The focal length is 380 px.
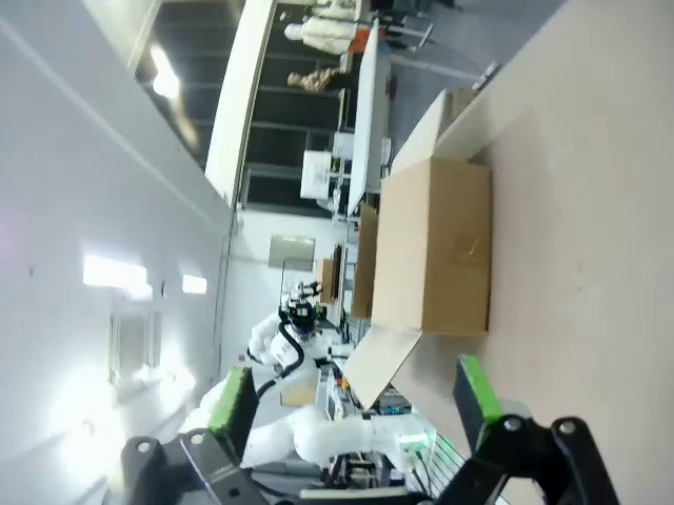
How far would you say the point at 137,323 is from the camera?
9.765 ft

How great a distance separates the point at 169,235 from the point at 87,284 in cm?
150.5

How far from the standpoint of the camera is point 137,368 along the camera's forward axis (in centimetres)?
293.6

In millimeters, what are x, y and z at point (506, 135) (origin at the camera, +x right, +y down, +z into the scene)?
(235, -181, 497)

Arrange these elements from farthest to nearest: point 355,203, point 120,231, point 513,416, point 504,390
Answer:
1. point 120,231
2. point 355,203
3. point 504,390
4. point 513,416

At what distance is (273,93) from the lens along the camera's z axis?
19.729ft

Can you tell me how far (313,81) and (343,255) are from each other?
4140 mm

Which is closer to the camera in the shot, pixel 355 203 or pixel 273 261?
pixel 355 203

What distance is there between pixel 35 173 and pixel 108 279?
112.8 centimetres

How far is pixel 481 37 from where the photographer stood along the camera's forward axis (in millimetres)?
2361

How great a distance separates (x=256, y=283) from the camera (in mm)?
6072

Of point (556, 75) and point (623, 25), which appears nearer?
point (623, 25)

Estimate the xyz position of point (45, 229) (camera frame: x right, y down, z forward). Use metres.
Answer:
(-1.703, -0.176, 1.725)

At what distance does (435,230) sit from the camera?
0.510m

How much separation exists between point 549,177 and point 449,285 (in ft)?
0.649

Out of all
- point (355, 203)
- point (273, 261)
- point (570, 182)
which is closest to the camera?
point (570, 182)

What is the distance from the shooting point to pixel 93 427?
6.925 ft

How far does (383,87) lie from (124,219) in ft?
7.260

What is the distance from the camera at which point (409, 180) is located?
558mm

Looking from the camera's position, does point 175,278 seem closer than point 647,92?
No

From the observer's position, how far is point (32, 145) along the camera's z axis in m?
1.501

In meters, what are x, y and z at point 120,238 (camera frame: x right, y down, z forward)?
(-1.744, -0.175, 2.658)

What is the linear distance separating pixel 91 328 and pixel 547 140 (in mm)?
2792
